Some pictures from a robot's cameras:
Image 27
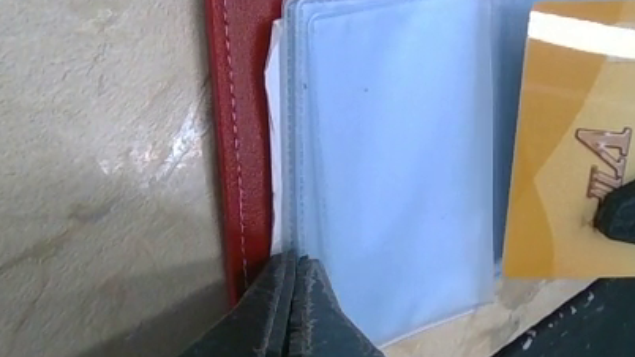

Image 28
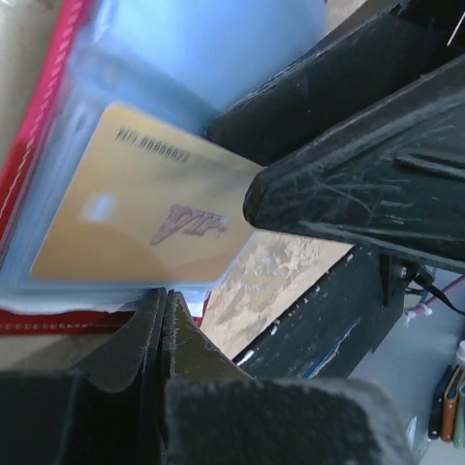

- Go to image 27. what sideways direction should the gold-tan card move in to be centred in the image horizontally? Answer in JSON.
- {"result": "left"}
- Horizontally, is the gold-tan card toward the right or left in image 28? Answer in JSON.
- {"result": "left"}
